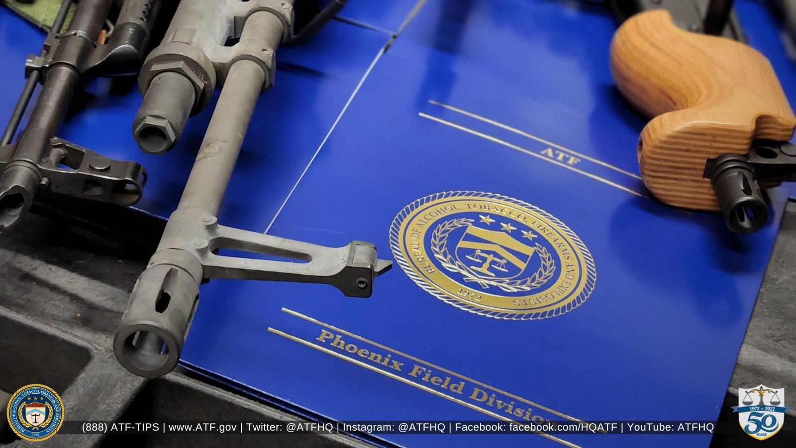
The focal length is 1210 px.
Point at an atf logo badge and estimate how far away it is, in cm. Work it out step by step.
Location: (492, 255)
Edges: (390, 226), (594, 283)
Apparent size = √((594 − 390)² + (283 − 226)²) = 212 px
True size ≈ 8.8 cm
Distance = focal length × true size / apparent size = 1210 × 8.8 / 212 = 50.2 cm
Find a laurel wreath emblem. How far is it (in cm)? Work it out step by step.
Location: (482, 281)
Edges: (432, 242), (546, 281)
Apparent size = √((546 − 432)² + (281 − 242)²) = 120 px
True size ≈ 5.0 cm
Distance = focal length × true size / apparent size = 1210 × 5.0 / 120 = 50.4 cm
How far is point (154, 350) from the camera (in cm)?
40.7
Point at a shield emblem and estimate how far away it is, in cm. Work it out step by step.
Location: (492, 254)
Edges: (456, 245), (528, 262)
Apparent size = √((528 − 456)² + (262 − 245)²) = 74 px
True size ≈ 3.1 cm
Distance = focal length × true size / apparent size = 1210 × 3.1 / 74 = 50.7 cm
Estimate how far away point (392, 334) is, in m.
0.469
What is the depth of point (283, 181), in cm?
51.8
